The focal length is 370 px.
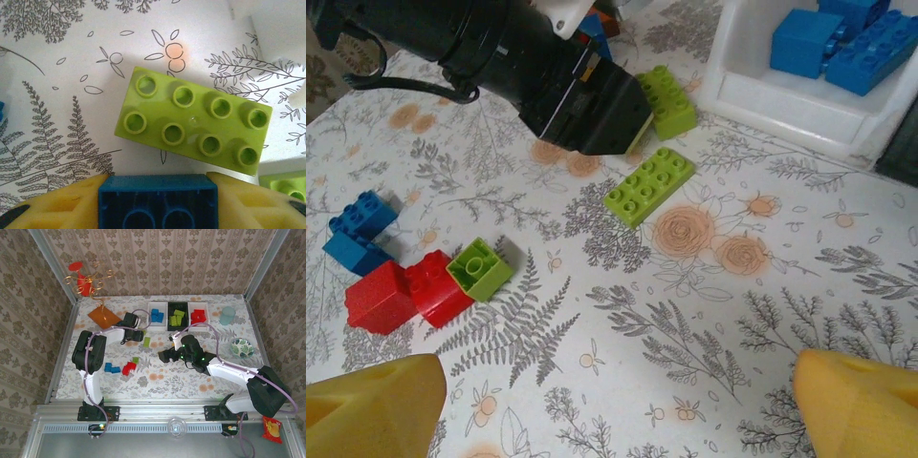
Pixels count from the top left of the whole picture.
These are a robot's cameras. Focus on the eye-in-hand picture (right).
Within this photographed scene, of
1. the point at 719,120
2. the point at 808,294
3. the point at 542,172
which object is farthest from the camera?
the point at 542,172

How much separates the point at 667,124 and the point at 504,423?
232 mm

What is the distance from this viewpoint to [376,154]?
0.400 metres

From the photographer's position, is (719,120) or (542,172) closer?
(719,120)

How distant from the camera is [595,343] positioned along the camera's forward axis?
23.0cm

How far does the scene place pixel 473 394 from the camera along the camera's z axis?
9.19 inches

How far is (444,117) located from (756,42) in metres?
0.317

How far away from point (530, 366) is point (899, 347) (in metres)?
0.204

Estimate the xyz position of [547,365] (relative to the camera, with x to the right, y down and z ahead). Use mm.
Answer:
(-42, 85, 230)

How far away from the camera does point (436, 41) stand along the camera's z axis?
18.4 cm

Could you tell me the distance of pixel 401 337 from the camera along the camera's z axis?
0.888 ft

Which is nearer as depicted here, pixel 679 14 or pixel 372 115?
pixel 679 14

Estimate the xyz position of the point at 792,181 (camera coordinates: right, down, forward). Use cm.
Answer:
(11.9, -3.1, 24.9)

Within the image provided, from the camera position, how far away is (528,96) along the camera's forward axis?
0.232 meters

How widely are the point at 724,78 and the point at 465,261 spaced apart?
8.74 inches

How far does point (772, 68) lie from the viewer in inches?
11.84

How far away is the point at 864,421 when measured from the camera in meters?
0.070
